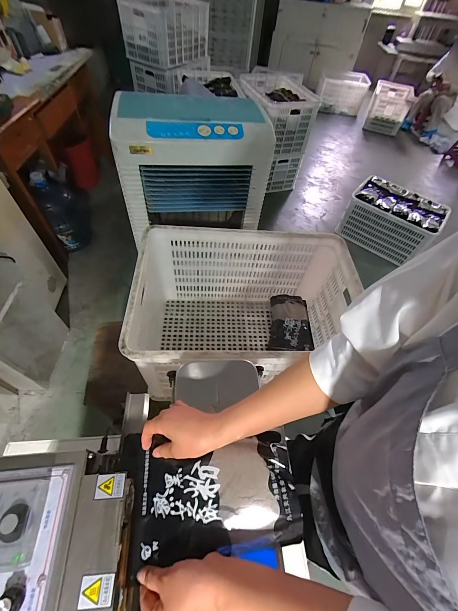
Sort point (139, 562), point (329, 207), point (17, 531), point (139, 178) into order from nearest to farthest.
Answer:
1. point (17, 531)
2. point (139, 562)
3. point (139, 178)
4. point (329, 207)

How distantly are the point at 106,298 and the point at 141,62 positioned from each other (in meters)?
1.809

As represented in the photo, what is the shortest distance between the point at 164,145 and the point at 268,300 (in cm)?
69.8

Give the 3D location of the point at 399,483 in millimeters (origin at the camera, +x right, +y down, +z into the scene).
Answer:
(131, 136, 205)

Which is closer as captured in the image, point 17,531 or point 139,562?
point 17,531

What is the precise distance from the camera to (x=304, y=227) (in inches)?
89.82

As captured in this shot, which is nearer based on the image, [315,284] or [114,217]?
[315,284]

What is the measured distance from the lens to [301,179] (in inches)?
103.55

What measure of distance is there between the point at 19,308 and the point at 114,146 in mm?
744

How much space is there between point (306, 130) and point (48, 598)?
256.2cm

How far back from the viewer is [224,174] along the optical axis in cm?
110.3

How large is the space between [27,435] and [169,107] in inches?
59.03

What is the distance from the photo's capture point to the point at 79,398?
1308 mm

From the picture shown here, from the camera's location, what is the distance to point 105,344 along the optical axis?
938mm

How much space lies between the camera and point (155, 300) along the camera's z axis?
1.048 metres

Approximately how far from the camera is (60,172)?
5.824 feet

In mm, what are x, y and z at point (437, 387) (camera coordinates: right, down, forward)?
(166, 65, 212)

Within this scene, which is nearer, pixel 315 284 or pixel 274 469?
pixel 274 469

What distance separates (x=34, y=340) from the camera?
3.947 feet

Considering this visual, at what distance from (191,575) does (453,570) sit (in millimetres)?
261

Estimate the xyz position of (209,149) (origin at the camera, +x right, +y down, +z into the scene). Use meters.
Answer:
(-0.073, -0.592, 1.014)

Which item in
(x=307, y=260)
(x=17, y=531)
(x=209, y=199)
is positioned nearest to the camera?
(x=17, y=531)

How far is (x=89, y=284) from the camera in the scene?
1.688m
